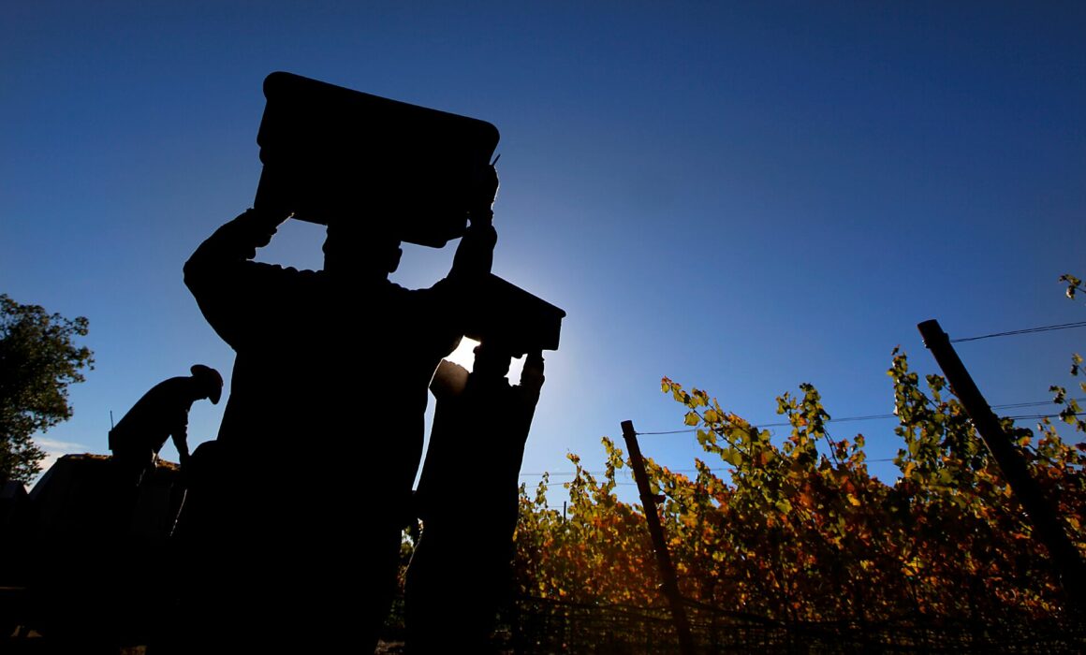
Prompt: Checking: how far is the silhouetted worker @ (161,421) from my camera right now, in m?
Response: 3.44

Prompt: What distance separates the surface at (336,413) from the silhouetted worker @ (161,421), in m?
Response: 1.06

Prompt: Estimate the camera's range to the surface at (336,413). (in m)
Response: 3.45

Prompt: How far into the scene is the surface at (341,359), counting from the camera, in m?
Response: 3.58

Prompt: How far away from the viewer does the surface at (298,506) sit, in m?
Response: 3.17

